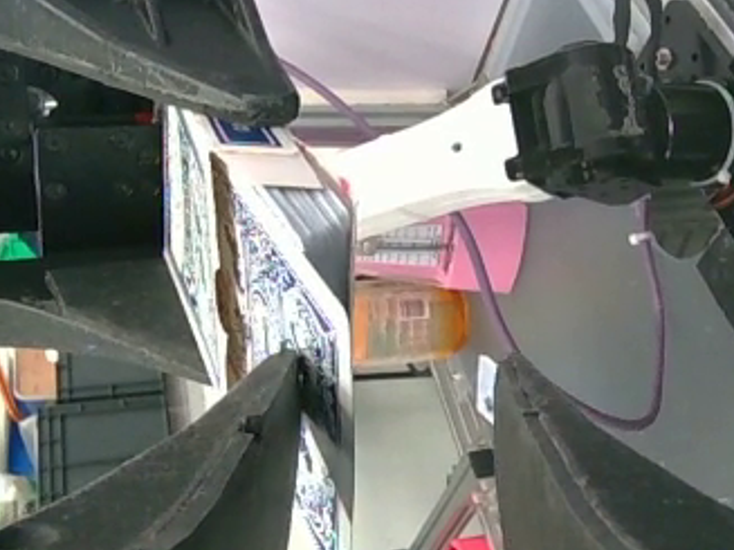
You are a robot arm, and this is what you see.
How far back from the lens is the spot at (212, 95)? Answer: The spot at (212, 95) lies at roughly 18.2 cm from the camera.
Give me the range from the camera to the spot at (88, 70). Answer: The camera is separated from the spot at (88, 70) by 19.5 cm.
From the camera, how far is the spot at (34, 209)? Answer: The camera sees the spot at (34, 209) at a depth of 26.7 cm.
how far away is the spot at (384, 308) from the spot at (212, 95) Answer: The estimated distance from the spot at (384, 308) to the spot at (212, 95) is 72.3 cm.
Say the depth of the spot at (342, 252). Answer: The picture puts the spot at (342, 252) at a depth of 14.4 cm.
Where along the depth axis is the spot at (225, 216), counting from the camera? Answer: The depth of the spot at (225, 216) is 17.5 cm.
